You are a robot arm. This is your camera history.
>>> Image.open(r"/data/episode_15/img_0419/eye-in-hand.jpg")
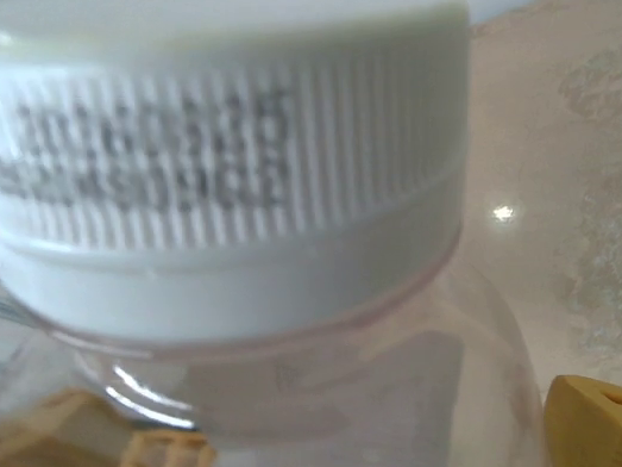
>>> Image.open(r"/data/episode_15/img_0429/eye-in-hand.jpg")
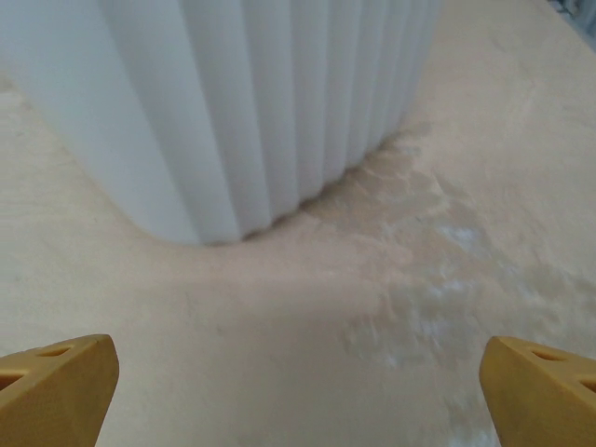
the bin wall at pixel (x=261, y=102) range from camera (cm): 12.7
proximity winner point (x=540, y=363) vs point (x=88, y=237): point (x=540, y=363)
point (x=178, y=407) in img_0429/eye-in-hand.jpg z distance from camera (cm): 15.5
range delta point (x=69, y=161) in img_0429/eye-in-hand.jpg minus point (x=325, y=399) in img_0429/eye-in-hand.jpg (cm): 10.4
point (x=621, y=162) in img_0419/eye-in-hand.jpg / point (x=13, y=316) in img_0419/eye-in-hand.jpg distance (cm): 70.0
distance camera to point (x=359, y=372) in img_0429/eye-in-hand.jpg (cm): 16.0
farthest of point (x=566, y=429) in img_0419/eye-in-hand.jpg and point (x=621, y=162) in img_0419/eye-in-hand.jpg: point (x=621, y=162) in img_0419/eye-in-hand.jpg
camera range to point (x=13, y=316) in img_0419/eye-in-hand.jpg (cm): 61.3
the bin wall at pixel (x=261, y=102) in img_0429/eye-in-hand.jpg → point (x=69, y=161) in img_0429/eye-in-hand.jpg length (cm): 19.8
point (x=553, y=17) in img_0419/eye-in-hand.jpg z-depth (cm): 50.1
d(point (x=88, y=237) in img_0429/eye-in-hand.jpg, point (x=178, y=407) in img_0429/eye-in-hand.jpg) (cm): 11.6
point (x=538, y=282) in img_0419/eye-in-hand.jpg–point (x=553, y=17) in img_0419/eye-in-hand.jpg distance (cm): 31.3
